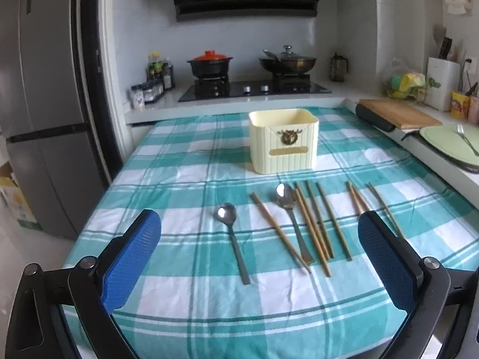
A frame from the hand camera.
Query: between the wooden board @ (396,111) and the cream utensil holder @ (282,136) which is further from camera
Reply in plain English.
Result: Ranking the wooden board @ (396,111) and the cream utensil holder @ (282,136) by depth, the farther comes out as the wooden board.
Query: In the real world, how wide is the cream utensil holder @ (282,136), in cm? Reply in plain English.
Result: Edge to edge, the cream utensil holder @ (282,136) spans 16.4 cm.
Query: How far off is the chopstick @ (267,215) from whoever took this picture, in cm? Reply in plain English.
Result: The estimated depth of the chopstick @ (267,215) from the camera is 43.9 cm.
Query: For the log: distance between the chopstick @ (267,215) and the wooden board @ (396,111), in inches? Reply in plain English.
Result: The Euclidean distance from the chopstick @ (267,215) to the wooden board @ (396,111) measures 25.5 in.
